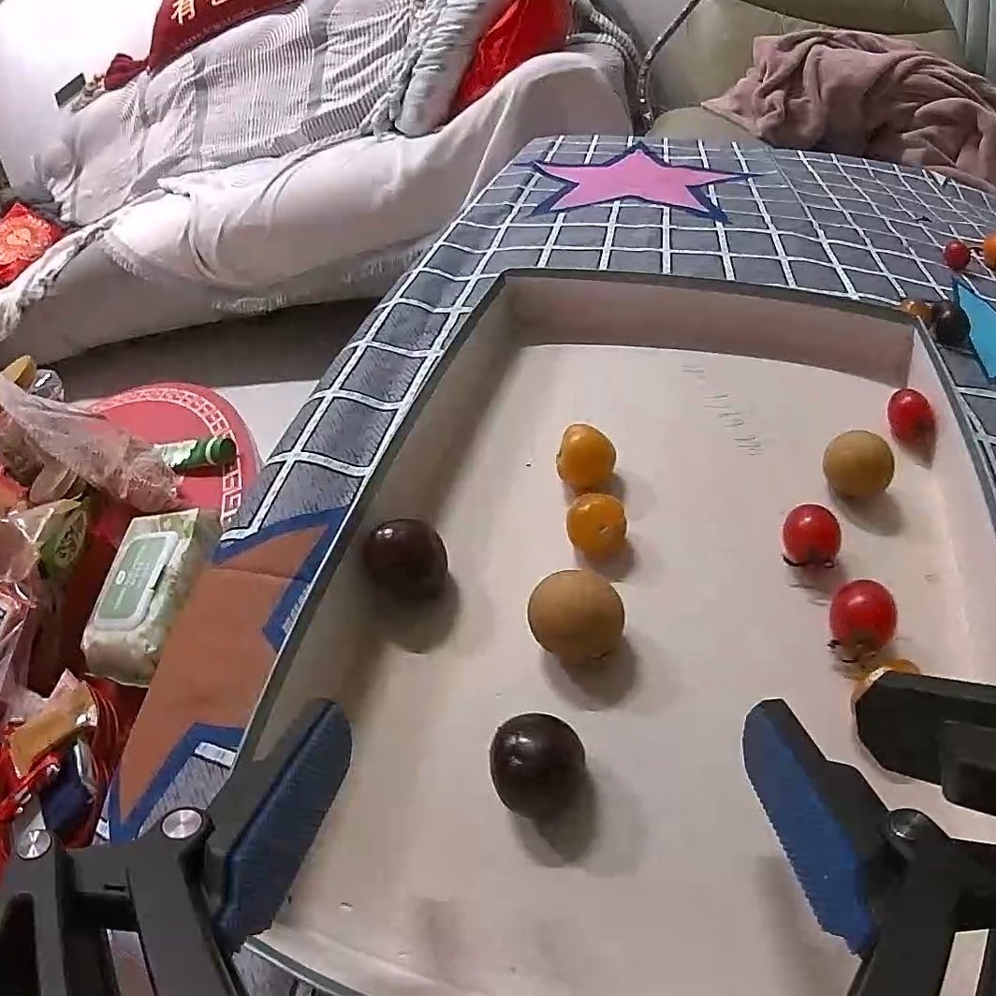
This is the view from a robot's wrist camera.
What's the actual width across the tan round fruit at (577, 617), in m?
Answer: 0.027 metres
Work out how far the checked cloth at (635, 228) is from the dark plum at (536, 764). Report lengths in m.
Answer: Around 0.370 metres, point to point.
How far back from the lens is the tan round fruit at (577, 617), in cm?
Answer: Depth: 15.7 centimetres.
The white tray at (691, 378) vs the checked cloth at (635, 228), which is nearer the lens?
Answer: Going with the white tray.
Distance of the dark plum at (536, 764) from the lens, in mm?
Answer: Its depth is about 133 millimetres.
